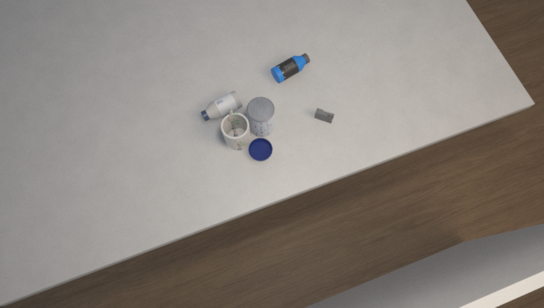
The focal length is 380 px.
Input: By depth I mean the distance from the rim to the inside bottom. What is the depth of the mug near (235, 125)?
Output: 9 cm
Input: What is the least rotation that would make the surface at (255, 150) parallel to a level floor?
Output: 0°
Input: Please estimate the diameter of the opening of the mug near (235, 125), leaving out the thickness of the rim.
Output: 6 cm
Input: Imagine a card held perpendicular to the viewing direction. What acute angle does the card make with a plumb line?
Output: 71°
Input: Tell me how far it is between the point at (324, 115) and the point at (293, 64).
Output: 18 cm
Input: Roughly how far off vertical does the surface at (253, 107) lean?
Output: 90°
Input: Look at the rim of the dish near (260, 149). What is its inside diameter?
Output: 6 cm
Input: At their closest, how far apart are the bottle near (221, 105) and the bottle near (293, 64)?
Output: 13 cm
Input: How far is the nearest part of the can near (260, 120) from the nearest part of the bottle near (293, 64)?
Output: 10 cm
